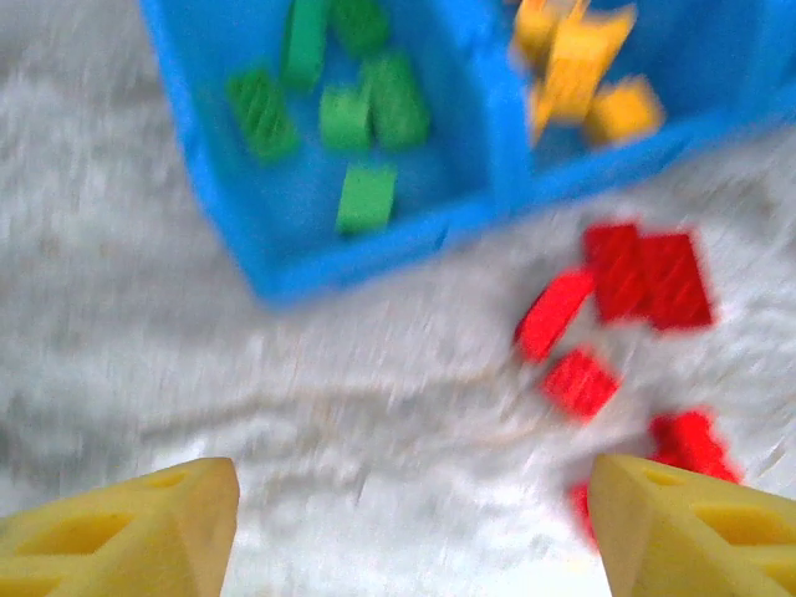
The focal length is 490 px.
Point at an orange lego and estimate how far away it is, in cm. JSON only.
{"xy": [626, 112], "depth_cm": 31.0}
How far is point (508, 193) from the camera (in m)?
0.27
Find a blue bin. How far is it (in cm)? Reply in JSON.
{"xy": [717, 59], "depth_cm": 27.8}
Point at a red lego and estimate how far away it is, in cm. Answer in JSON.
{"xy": [556, 307], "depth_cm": 28.5}
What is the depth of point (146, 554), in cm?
6.3
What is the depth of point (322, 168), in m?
0.34
